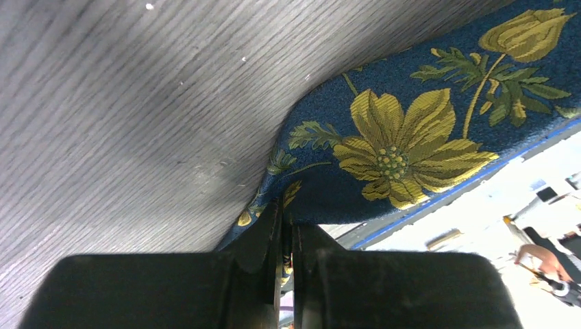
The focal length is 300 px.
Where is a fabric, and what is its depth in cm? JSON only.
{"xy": [422, 118], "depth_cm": 9.2}
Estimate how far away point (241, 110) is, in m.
0.096
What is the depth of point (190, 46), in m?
0.071
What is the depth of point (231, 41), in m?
0.074
